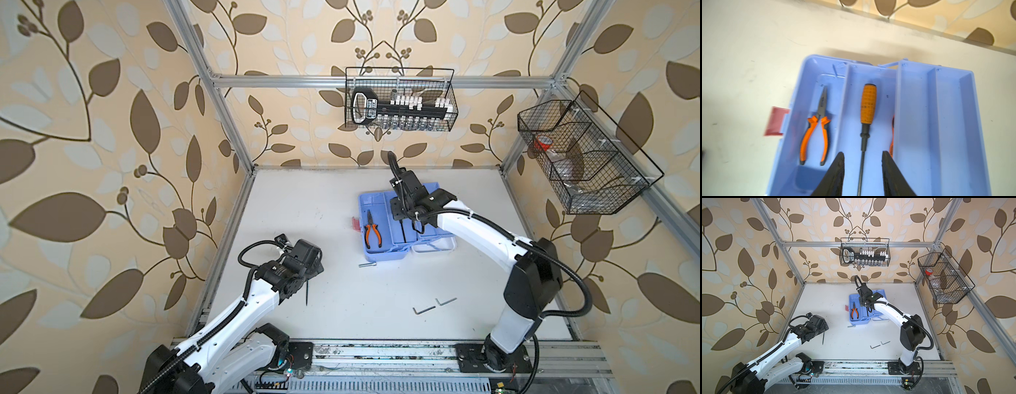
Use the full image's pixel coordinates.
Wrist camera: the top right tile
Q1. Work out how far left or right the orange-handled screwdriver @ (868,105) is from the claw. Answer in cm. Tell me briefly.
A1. 1.2 cm right, roughly.

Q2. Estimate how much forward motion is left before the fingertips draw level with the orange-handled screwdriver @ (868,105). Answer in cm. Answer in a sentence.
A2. That'd be 9.7 cm.

